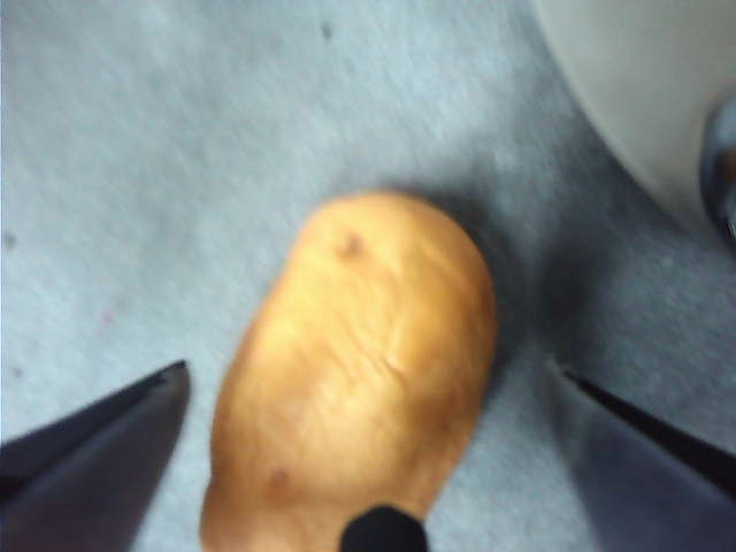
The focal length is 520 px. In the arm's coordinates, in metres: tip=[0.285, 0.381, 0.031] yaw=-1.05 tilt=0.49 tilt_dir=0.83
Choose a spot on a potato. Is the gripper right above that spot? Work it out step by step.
Potato: pixel (358, 368)
Spot straight below the gripper: (376, 374)
Error right in the image ~ 0.001 m
Error up in the image ~ 0.004 m
Image right, in the arm's axes = (cos(yaw), sin(yaw)) = (cos(-1.05), sin(-1.05)) = (0.498, -0.867)
Image up, in the arm's axes = (-sin(yaw), cos(yaw)) = (0.867, 0.498)
Move = error right * image right + error up * image up = 0.001 * (0.498, -0.867) + 0.004 * (0.867, 0.498) = (0.004, 0.001) m
New position = tip + move = (0.285, 0.381) + (0.004, 0.001) = (0.289, 0.382) m
Length of the move = sqrt(0.004**2 + 0.001**2) = 0.004 m
Lined up (within 0.02 m)? 0.004 < 0.02, so yes
